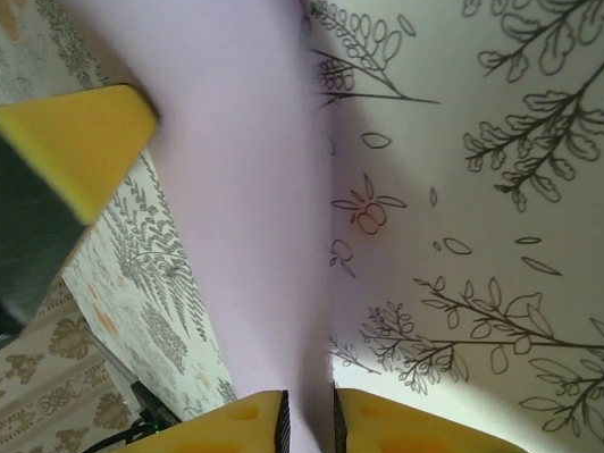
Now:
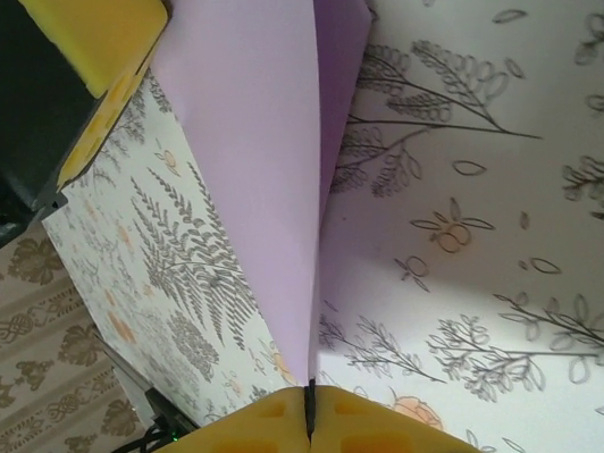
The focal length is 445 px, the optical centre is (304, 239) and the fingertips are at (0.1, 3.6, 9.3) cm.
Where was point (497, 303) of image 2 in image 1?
[418, 288]
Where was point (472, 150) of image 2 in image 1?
[377, 120]
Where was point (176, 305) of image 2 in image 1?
[146, 297]
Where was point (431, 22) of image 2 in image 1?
out of view
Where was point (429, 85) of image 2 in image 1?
[331, 50]
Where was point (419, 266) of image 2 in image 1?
[344, 250]
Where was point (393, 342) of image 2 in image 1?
[330, 332]
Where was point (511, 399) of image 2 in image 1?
[440, 390]
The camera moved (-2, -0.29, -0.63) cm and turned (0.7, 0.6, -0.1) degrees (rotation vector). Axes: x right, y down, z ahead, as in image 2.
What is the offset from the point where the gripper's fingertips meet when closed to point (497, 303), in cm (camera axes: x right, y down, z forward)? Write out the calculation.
In image 1: (418, 288)
Lens distortion: small
Corrected for the turn = (418, 288) rotated by (-0.7, -0.6, 0.1) degrees = (413, 294)
Disparity in x = 413 − 497 = -84 px
Pixels from centre = 413 − 304 = 109 px
Depth = (focal length × move right − pixels from centre × move ahead) ÷ disparity = (445 × (-2) − 109 × (-0.63)) ÷ (-84) = (-890 − (-68.67)) ÷ (-84) = -821.33 ÷ (-84) = 9.8 cm
Right of the camera = (x − centre x) × depth ÷ focal length = (497 − 304) × 9.8 ÷ 445 = 4.3 cm
Down from the camera = (y − centre y) × depth ÷ focal length = (303 − 239) × 9.8 ÷ 445 = 1.4 cm
From the fingertips = (right, down, depth) − fingertips = (4.3, 1.4, 9.8) − (0.1, 3.6, 9.3) = (4.2, -2.2, 0.5) cm
Would closing now pinch that exact spot? maybe
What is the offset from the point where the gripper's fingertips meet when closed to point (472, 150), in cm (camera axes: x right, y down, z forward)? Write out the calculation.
In image 1: (377, 120)
Lens distortion: small
Corrected for the turn = (377, 120) rotated by (-0.7, -0.6, 0.1) degrees = (372, 126)
Disparity in x = 372 − 472 = -100 px
Pixels from centre = 372 − 304 = 68 px
Depth = (focal length × move right − pixels from centre × move ahead) ÷ disparity = (445 × (-2) − 68 × (-0.63)) ÷ (-100) = (-890 − (-42.84)) ÷ (-100) = -847.16 ÷ (-100) = 8.5 cm
Right of the camera = (x − centre x) × depth ÷ focal length = (472 − 304) × 8.5 ÷ 445 = 3.2 cm
Down from the camera = (y − centre y) × depth ÷ focal length = (150 − 239) × 8.5 ÷ 445 = -1.7 cm
From the fingertips = (right, down, depth) − fingertips = (3.2, -1.7, 8.5) − (0.1, 3.6, 9.3) = (3.1, -5.3, -0.8) cm
Would closing now pinch that exact spot? no
